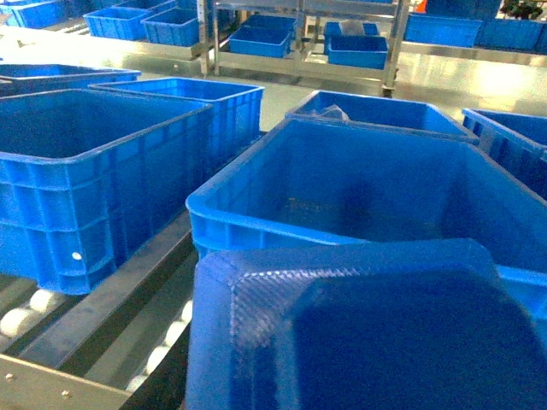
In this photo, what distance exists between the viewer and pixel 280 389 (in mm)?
83

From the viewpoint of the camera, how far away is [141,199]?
18.69 inches

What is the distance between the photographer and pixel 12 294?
1.368ft

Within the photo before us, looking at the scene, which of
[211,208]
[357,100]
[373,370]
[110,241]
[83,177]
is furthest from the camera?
[357,100]

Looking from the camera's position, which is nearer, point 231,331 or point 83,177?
point 231,331

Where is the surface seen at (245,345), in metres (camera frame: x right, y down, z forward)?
(-0.010, 0.036, 0.095)

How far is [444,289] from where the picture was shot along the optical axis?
108mm

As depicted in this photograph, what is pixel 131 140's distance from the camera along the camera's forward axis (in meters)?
0.42

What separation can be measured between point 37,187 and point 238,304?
1.075 feet

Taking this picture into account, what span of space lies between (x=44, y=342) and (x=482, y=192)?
0.54m

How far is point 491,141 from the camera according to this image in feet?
2.54

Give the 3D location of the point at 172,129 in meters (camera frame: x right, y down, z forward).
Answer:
(-0.168, -0.130, 0.529)

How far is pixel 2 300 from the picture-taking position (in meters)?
0.41

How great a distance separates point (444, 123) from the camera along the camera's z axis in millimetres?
790

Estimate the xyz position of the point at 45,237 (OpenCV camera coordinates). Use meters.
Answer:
(-0.258, 0.026, 0.376)

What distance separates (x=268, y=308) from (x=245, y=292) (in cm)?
1.3

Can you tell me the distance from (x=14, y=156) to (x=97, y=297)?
163 mm

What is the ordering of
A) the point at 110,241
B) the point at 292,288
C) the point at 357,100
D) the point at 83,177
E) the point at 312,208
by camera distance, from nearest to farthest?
the point at 292,288, the point at 83,177, the point at 110,241, the point at 312,208, the point at 357,100

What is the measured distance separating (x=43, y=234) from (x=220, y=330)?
35.8cm

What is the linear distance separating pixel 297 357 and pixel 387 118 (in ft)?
3.44

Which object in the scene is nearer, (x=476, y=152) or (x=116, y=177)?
(x=116, y=177)

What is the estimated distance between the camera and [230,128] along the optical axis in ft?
2.81

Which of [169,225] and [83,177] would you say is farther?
[169,225]
